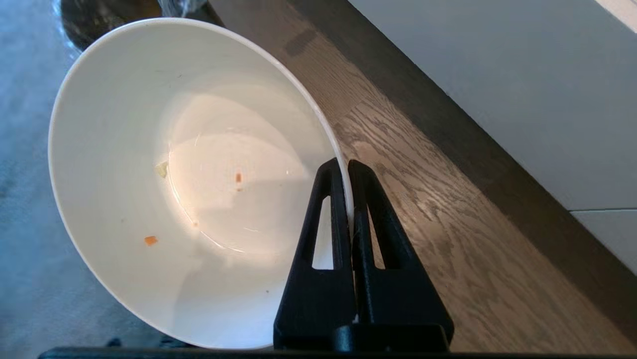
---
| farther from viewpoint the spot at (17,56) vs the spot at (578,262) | The spot at (17,56) |
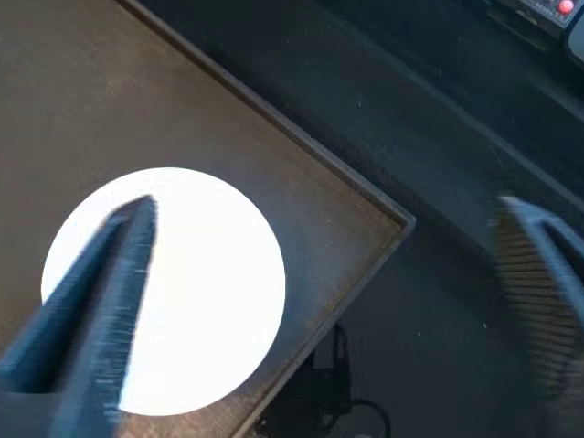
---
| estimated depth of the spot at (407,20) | 38.0 cm |
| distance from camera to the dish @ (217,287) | 30.4 cm |
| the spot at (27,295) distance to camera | 33.5 cm |
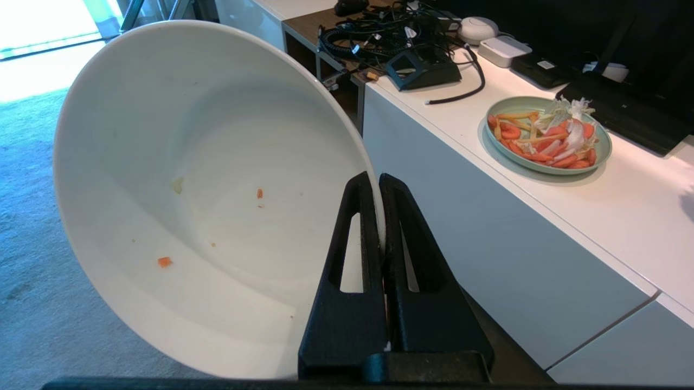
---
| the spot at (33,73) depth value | 151.4 cm |
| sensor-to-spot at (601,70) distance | 68.0 cm |
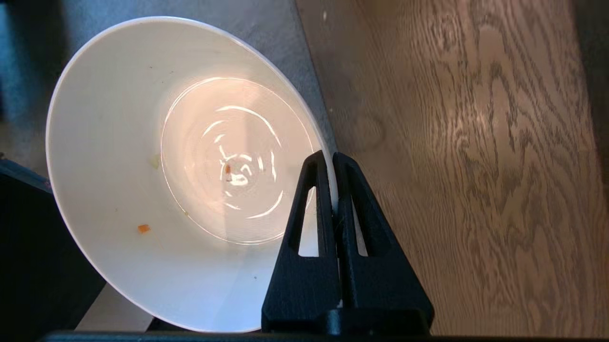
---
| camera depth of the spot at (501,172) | 55.1 cm |
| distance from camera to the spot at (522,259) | 57.4 cm |
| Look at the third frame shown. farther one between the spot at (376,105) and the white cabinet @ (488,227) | The spot at (376,105) |
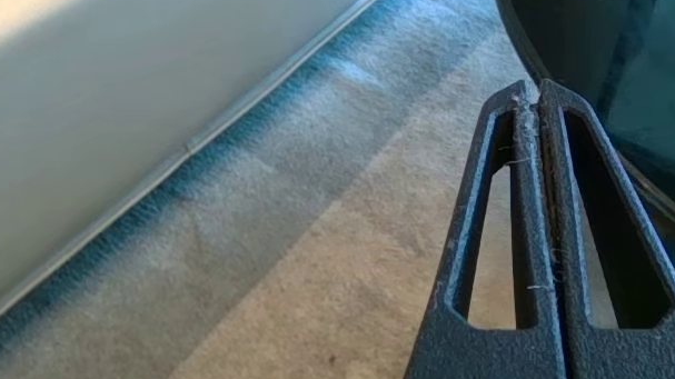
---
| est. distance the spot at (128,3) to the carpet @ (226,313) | 39.2 cm |
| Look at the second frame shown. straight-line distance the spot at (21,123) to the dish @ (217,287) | 16.9 cm |
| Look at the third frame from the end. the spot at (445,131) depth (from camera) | 60.8 cm |
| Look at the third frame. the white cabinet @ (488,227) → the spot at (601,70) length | 40.9 cm |
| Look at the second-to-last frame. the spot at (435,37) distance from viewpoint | 53.7 cm |
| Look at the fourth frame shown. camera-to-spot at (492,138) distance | 54.4 cm |
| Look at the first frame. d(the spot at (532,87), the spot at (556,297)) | 44.3 cm |
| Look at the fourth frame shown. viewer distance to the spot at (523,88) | 51.3 cm |
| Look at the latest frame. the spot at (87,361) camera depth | 89.9 cm |
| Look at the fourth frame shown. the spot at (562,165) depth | 51.9 cm |
